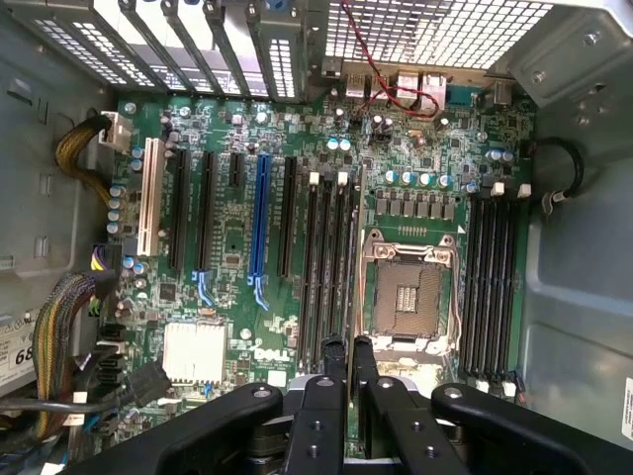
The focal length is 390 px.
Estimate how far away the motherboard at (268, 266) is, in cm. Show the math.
Real size ≈ 30.4 cm
Edges: (121, 270), (524, 260)
Size in the image = √((524 − 121)² + (270 − 260)²) = 403 px
Depth = focal length × real size ÷ size in the image = 390 × 30.4 ÷ 403 = 29.4 cm
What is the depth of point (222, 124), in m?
0.296
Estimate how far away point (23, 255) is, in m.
0.219
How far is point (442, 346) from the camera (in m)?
0.296
